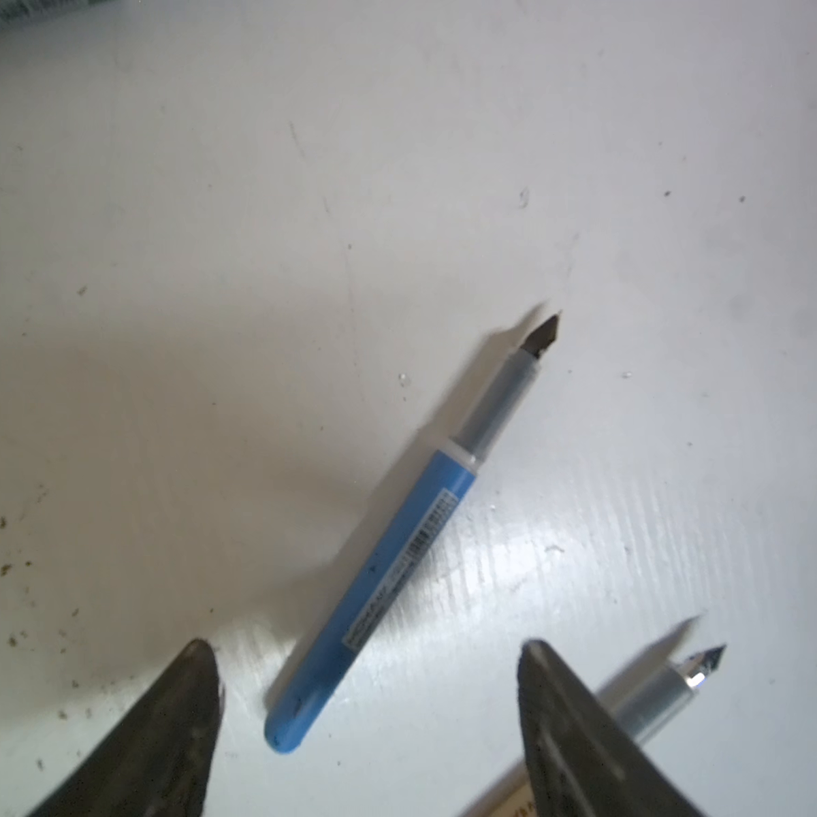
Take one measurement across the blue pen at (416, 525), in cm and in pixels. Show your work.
Real size ~ 12.3 cm
Edges: (273, 747), (550, 318)
Size in pixels = sqrt((550 - 273)**2 + (747 - 318)**2) = 511 px
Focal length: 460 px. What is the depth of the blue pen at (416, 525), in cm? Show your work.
Distance from the camera = focal length * real size / size in pixels = 460 * 12.3 / 511 = 11.1 cm
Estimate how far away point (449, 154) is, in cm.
11.2
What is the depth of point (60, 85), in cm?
9.7
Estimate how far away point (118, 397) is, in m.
0.104
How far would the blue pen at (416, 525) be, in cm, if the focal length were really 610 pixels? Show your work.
Distance from the camera = focal length * real size / size in pixels = 610 * 12.3 / 511 = 14.7 cm
